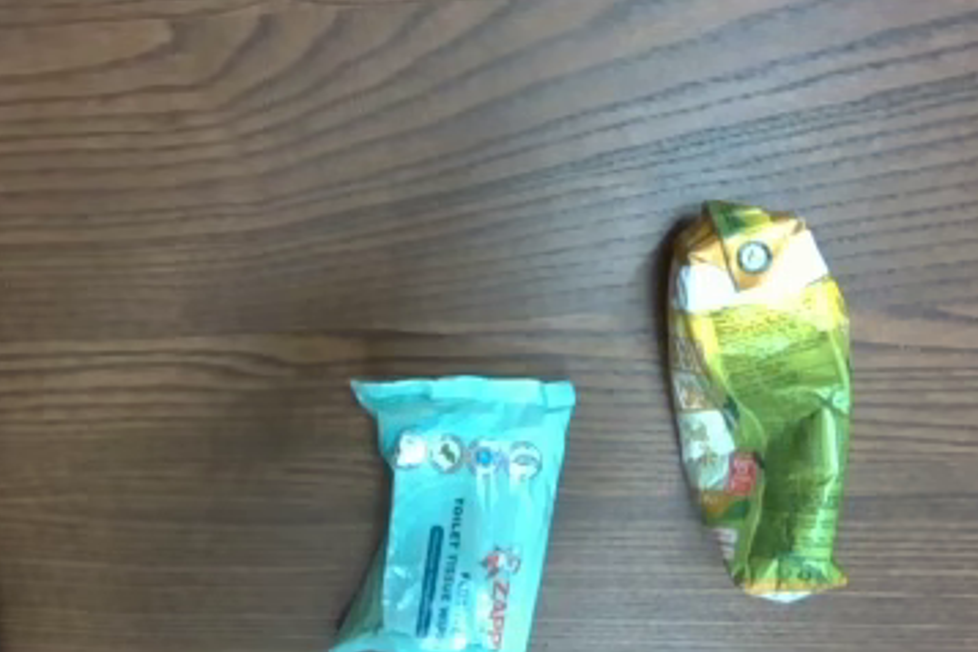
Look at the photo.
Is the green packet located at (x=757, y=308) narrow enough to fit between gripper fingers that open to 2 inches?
Nope
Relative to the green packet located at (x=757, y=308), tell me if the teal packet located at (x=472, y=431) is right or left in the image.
Left
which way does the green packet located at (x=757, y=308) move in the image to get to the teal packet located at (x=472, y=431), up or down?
Down
